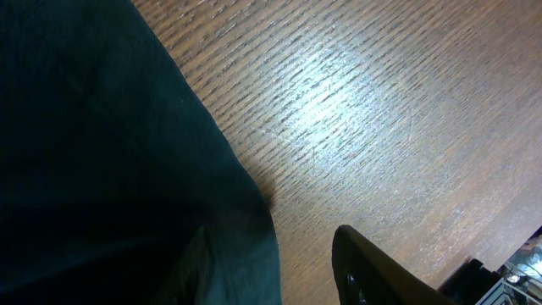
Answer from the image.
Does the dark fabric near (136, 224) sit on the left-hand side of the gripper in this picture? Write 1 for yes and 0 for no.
1
